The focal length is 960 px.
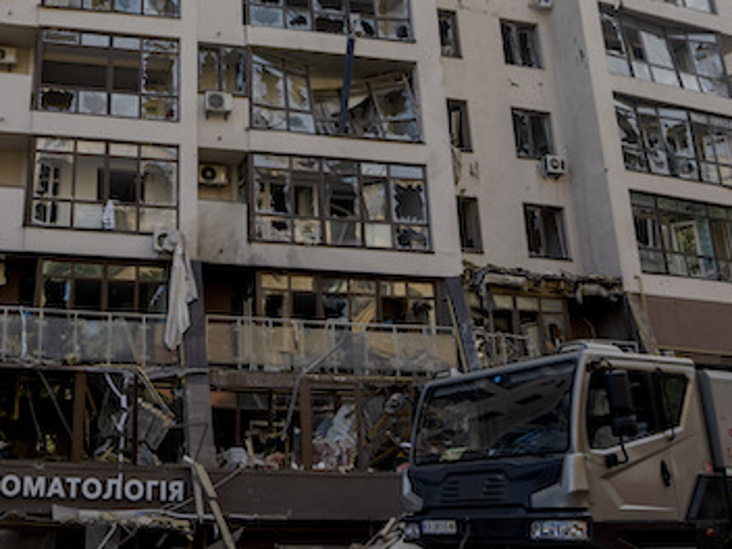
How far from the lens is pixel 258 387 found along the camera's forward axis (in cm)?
2295

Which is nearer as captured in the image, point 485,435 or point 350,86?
point 485,435

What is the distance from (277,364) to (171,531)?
4706 millimetres

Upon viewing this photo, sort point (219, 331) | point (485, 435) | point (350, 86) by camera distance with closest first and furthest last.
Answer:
point (485, 435), point (219, 331), point (350, 86)

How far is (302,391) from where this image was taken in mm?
23124

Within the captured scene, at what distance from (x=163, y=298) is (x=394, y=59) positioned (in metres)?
9.91

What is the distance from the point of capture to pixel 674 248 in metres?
31.1

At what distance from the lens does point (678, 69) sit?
111 ft

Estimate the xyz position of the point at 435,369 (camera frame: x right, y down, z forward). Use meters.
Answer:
(1.50, 2.20, 24.45)

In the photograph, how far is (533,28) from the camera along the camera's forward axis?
108ft

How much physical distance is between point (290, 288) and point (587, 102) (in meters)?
11.9

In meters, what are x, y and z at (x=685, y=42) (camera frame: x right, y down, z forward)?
(10.37, -7.92, 34.53)

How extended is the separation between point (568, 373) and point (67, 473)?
12.7 m

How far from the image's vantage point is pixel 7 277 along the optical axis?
2354cm

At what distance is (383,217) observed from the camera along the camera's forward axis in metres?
26.4

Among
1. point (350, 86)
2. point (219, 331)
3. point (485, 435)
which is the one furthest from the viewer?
point (350, 86)

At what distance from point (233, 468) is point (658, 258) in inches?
601

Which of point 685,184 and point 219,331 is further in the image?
point 685,184

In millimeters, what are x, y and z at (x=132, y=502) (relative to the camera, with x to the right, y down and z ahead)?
(-5004, 4801, 20364)

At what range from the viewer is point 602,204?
1190 inches

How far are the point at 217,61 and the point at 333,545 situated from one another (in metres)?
12.9

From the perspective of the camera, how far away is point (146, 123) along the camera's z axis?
24.2m
